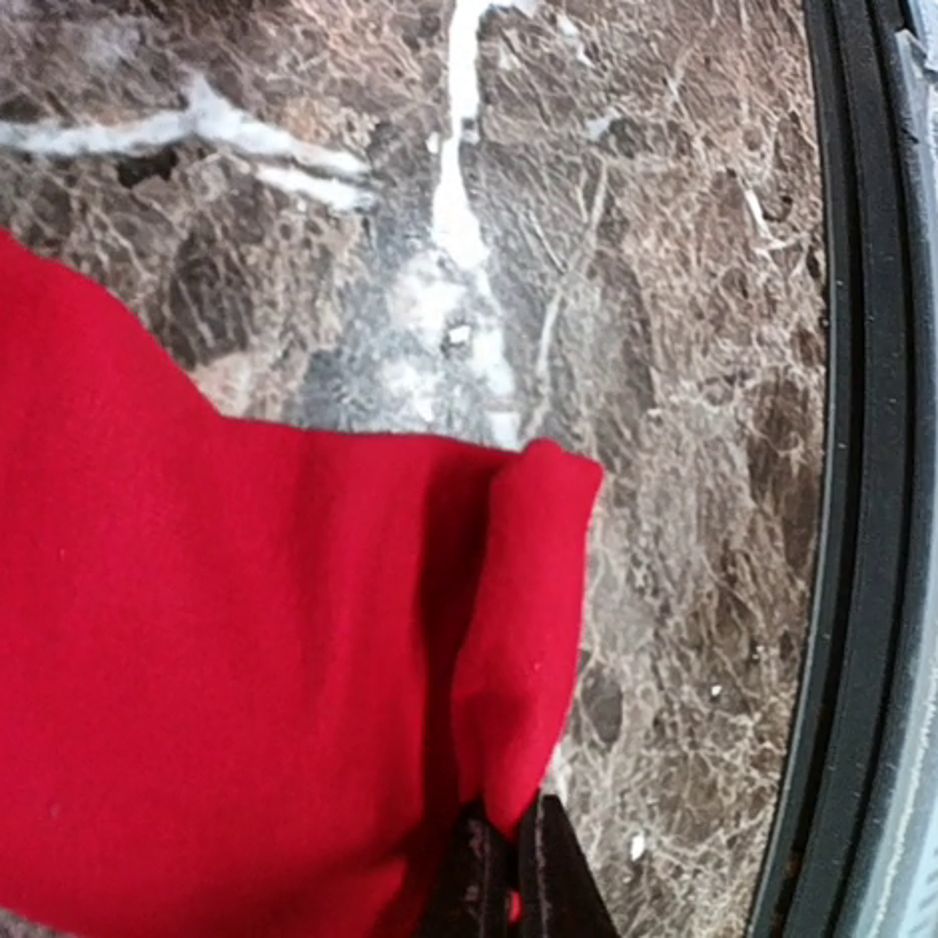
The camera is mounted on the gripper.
1. For the fingers to point straight at the bright red fabric sock seen at (208, 663), how much horizontal and vertical travel is needed? I need it in cm.
Left: 3.6 cm, up: 3.3 cm
2. Tell me the distance from the viewpoint to the bright red fabric sock seen at (208, 663). I need it in cm.
7.3 cm
